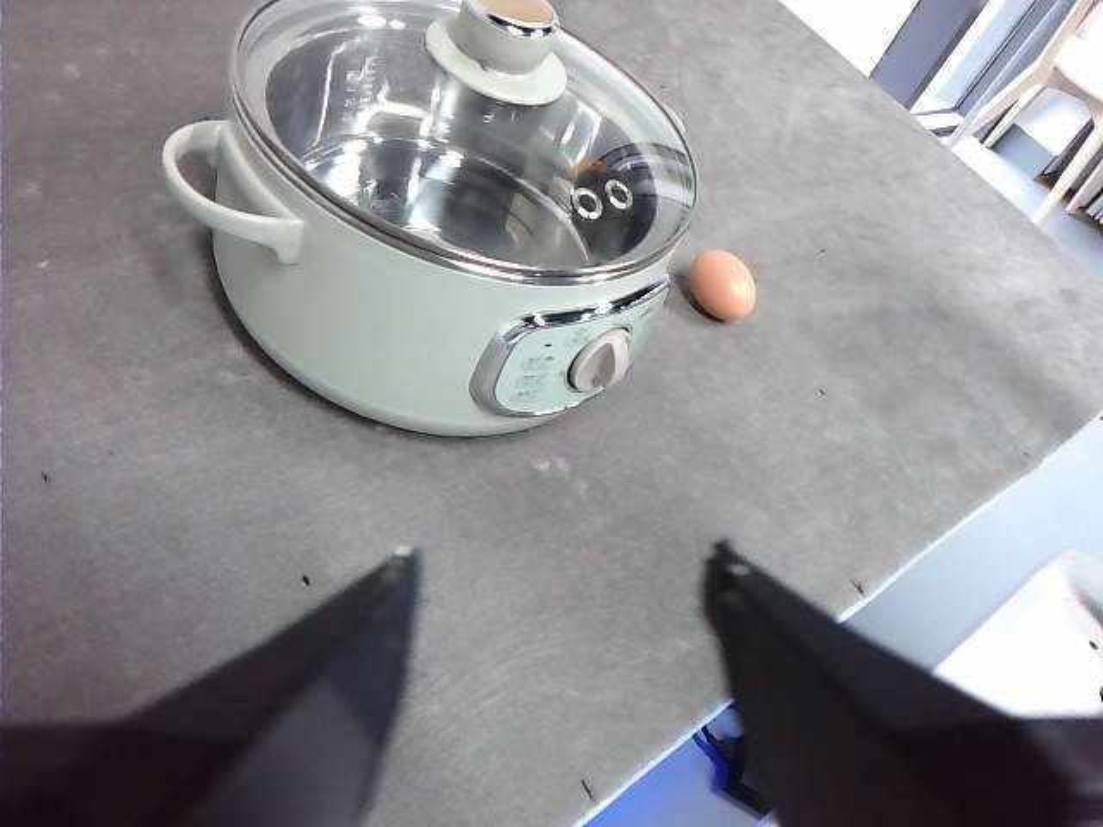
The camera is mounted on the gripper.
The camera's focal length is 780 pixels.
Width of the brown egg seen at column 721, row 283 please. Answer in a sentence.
It measures about 4.8 centimeters.

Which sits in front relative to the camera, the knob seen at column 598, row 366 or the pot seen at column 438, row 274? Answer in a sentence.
The nearer one is the pot.

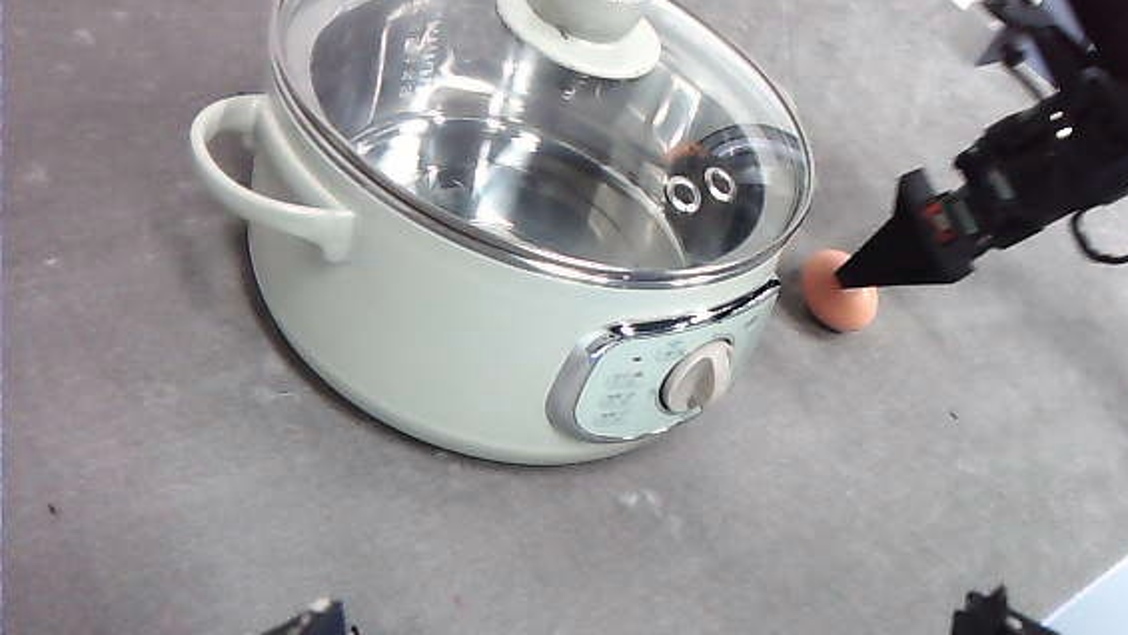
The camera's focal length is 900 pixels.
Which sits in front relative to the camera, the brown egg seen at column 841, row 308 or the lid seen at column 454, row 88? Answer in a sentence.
The nearer one is the lid.

